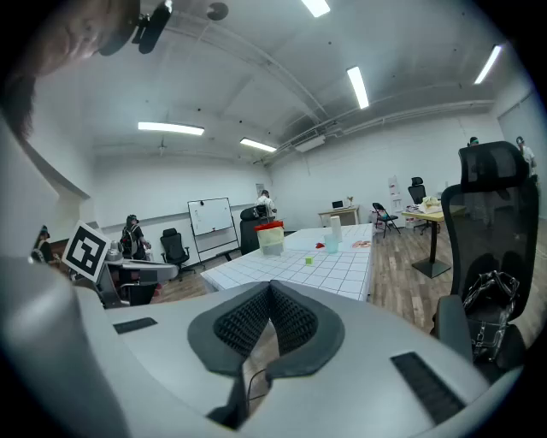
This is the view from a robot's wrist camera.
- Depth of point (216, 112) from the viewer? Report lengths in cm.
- 230.2 centimeters
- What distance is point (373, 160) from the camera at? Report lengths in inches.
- 113.6 inches
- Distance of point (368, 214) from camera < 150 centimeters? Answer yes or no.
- no
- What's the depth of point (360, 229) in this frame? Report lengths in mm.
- 956 millimeters
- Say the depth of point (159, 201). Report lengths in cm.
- 262.5 centimeters
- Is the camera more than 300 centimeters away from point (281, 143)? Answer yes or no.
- yes
